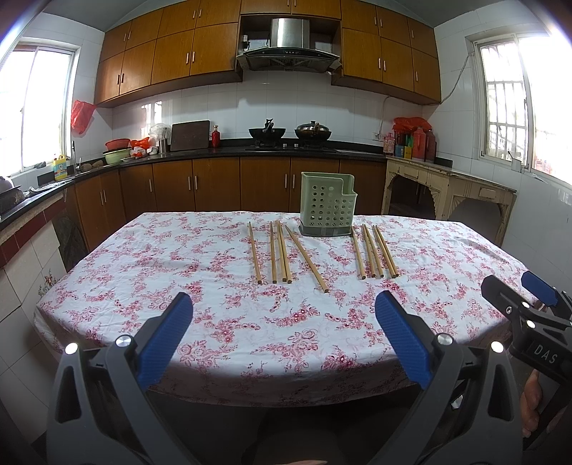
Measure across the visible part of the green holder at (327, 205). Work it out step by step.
Actual span ≈ 13.4 cm
Opposite edges: (300, 203), (355, 206)
Apparent span = √((355 - 300)² + (206 - 203)²) = 55 px
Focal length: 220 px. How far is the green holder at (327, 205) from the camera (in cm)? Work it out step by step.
Depth = focal length · actual span / apparent span = 220 · 13.4 / 55 = 53.6 cm
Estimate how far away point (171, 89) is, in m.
1.670
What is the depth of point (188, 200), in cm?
165.1
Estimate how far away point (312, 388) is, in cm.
21.6
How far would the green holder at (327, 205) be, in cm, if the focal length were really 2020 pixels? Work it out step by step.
Depth = focal length · actual span / apparent span = 2020 · 13.4 / 55 = 492.1 cm
